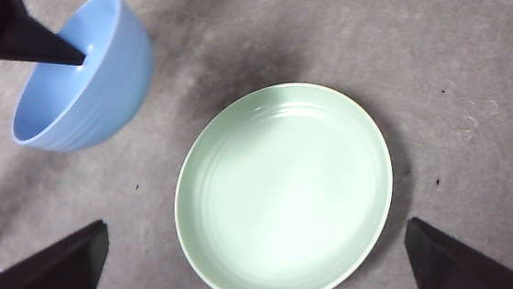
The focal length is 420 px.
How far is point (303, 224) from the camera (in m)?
0.354
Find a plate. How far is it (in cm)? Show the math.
Position in the image: (283, 194)
Edges: (201, 278), (366, 112)
Apparent size = √((366 - 201)² + (278 - 112)²) = 234 px
Real size ≈ 19.4 cm
Depth = focal length · real size / apparent size = 420 · 19.4 / 234 = 34.8 cm
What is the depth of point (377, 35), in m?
0.412
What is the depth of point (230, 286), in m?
0.342
